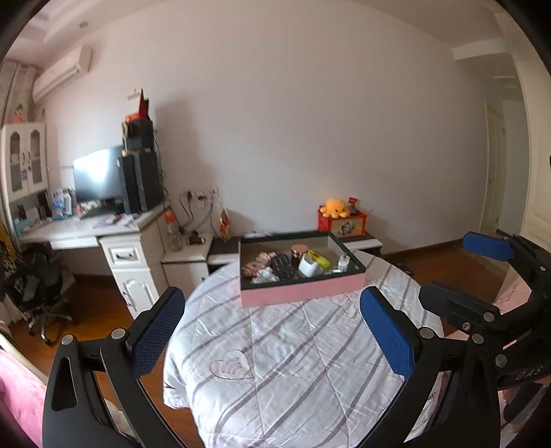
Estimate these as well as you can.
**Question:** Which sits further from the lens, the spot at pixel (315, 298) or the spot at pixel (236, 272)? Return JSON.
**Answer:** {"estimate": "spot at pixel (236, 272)"}

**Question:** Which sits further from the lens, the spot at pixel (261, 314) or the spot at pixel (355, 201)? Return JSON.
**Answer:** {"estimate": "spot at pixel (355, 201)"}

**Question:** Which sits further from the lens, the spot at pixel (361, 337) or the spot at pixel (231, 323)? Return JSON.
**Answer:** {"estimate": "spot at pixel (231, 323)"}

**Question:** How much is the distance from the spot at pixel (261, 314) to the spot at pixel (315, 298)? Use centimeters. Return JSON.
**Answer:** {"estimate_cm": 12.4}

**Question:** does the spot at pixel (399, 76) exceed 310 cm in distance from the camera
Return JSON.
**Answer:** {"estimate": false}

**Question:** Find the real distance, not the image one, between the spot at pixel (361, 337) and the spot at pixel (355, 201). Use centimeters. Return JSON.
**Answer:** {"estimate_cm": 140.4}

